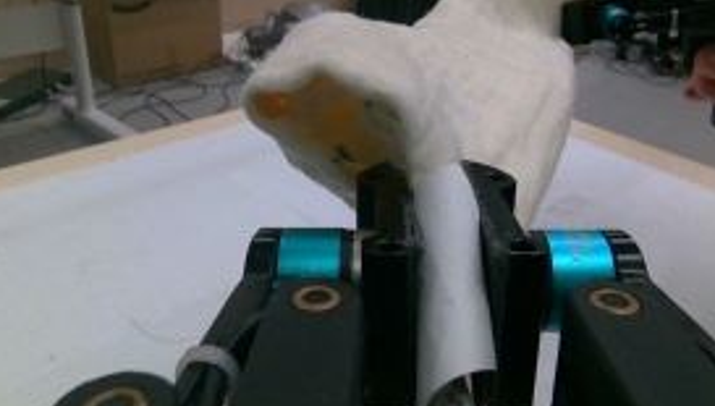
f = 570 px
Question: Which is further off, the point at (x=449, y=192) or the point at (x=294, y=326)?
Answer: the point at (x=449, y=192)

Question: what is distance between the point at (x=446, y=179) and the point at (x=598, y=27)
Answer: ~23.0 centimetres

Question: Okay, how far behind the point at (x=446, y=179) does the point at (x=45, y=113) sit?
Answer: ~202.9 centimetres

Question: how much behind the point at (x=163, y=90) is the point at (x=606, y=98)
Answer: ~42.5 centimetres

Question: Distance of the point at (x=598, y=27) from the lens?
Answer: ~29.5 centimetres

